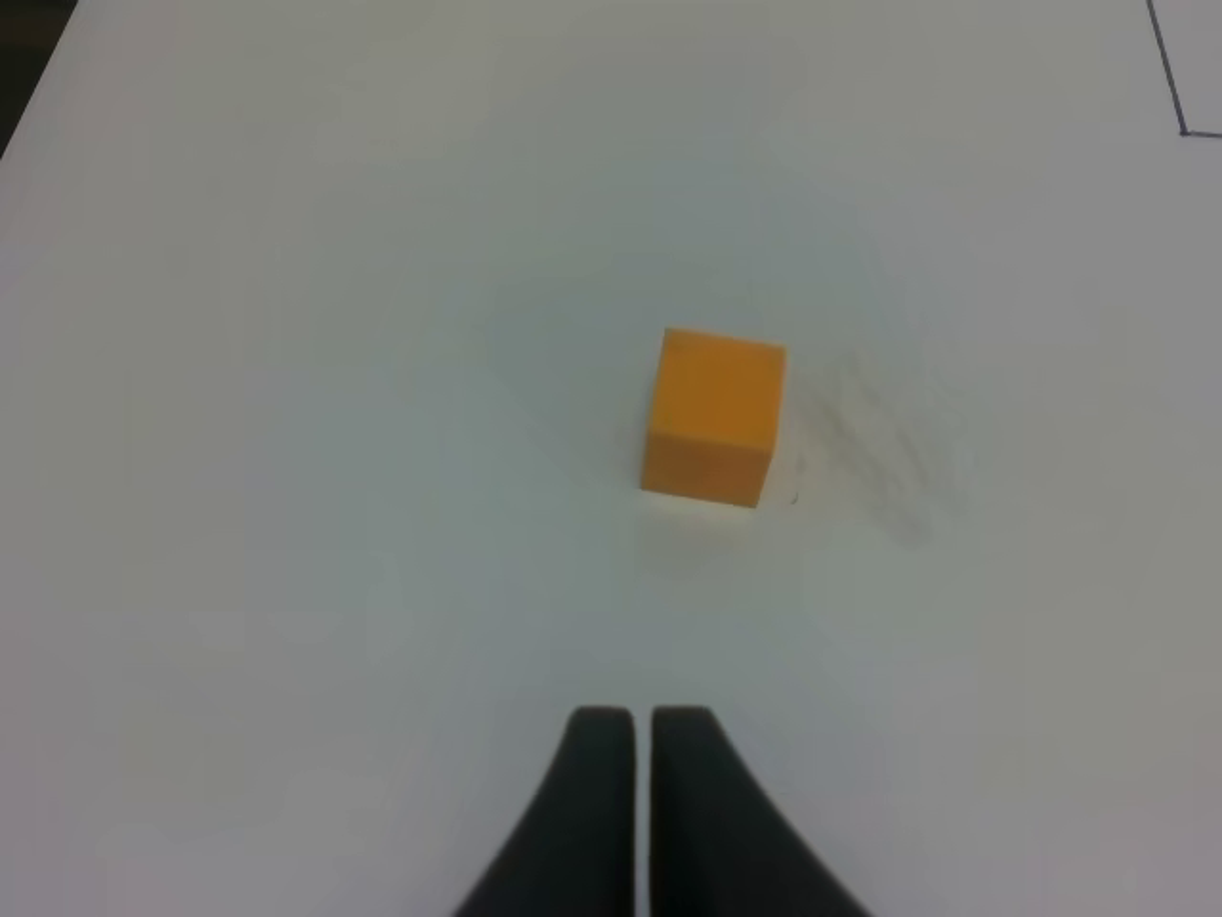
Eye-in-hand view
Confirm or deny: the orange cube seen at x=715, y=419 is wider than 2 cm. Yes
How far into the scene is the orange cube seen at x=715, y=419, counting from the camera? ~32.6 cm
